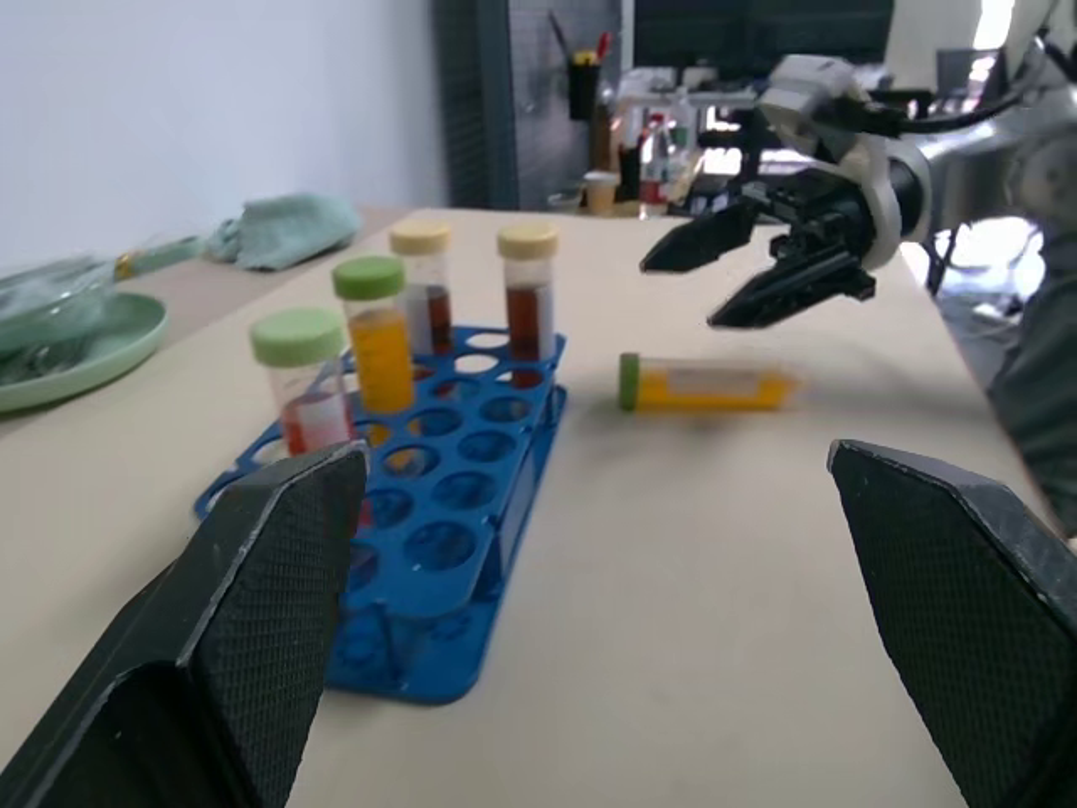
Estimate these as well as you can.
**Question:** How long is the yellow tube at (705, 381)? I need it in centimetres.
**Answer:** about 11 cm

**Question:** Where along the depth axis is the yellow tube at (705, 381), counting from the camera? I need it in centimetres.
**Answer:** about 40 cm

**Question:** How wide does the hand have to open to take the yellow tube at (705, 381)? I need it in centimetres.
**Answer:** about 3 cm

